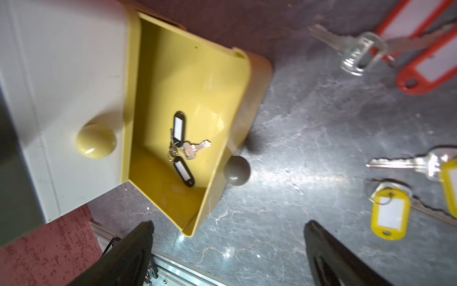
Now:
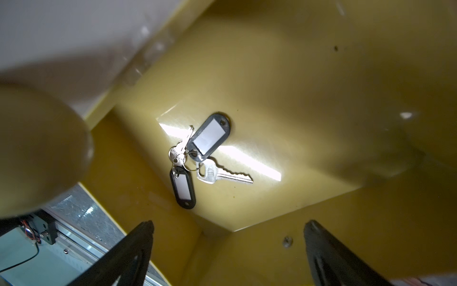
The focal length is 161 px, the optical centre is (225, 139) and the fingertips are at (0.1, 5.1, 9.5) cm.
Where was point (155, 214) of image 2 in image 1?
[179, 201]
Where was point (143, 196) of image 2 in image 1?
[170, 190]
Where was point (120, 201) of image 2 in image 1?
[163, 201]
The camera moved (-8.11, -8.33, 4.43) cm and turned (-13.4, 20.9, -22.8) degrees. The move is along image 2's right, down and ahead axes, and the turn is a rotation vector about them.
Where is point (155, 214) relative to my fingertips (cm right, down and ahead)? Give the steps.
Same point in image 1: (179, 201)
Lens distortion: small
Corrected for the turn = (179, 201) rotated by (13.4, -20.9, 22.8) degrees = (92, 131)
Disparity in y = 131 − 214 = -83 px
Pixels from centre = 131 − 139 = -8 px
Depth = (focal length × move down − pixels from centre × move ahead) / disparity = (161 × (-8.33) − (-8) × 4.43) / (-83) = (-1341.13 − (-35.44)) / (-83) = -1305.69 / (-83) = 15.7 cm
Right of the camera ≈ -6.9 cm
Down from the camera ≈ 6.8 cm
Offset = (right, down, depth) − fingertips = (-6.9, 6.8, 15.7) − (0.1, 5.1, 9.5) = (-7.0, 1.7, 6.2) cm
Would closing now pinch that exact spot? no
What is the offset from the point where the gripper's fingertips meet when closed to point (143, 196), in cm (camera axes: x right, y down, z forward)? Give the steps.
Same point in image 1: (170, 190)
Lens distortion: small
Corrected for the turn = (170, 190) rotated by (13.4, -20.9, 22.8) degrees = (83, 115)
Disparity in y = 115 − 196 = -81 px
Pixels from centre = 115 − 139 = -24 px
Depth = (focal length × move down − pixels from centre × move ahead) / disparity = (161 × (-8.33) − (-24) × 4.43) / (-81) = (-1341.13 − (-106.32)) / (-81) = -1234.81 / (-81) = 15.2 cm
Right of the camera ≈ -7.8 cm
Down from the camera ≈ 5.0 cm
Offset = (right, down, depth) − fingertips = (-7.8, 5.0, 15.2) − (0.1, 5.1, 9.5) = (-7.9, -0.1, 5.7) cm
Would closing now pinch that exact spot? no
